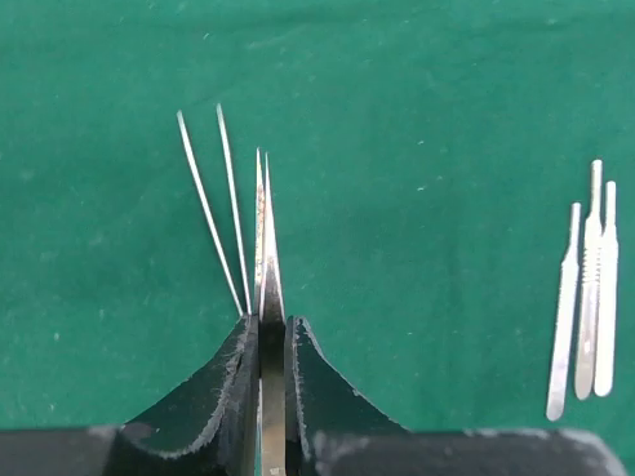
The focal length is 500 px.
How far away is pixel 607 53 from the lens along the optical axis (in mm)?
240

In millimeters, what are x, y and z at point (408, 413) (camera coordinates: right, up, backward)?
(47, -92, -263)

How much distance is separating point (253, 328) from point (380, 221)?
11.5 cm

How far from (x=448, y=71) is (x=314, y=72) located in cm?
6.1

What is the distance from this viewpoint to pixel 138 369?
0.223 metres

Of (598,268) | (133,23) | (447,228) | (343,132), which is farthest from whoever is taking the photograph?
(598,268)

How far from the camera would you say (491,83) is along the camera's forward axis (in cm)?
22.9

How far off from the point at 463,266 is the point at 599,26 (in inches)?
5.03

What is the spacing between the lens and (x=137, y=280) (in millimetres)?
213

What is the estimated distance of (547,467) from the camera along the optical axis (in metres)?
0.033

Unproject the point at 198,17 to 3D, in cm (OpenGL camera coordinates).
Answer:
(-4.6, 8.5, -19.3)

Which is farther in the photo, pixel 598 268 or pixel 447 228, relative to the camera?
pixel 598 268

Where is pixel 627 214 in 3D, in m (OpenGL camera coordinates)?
(0.164, 0.012, -0.268)

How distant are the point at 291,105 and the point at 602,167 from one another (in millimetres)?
162

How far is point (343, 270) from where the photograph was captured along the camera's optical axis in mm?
235

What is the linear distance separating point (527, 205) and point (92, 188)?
0.659 ft

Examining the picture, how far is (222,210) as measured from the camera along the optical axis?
214 millimetres

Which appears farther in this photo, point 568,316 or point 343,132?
point 568,316

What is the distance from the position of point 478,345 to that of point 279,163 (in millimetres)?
142

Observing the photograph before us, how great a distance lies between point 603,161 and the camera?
255 millimetres

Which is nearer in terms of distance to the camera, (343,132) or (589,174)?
(343,132)

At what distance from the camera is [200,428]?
0.073m

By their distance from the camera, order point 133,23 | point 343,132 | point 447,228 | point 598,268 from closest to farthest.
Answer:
1. point 133,23
2. point 343,132
3. point 447,228
4. point 598,268
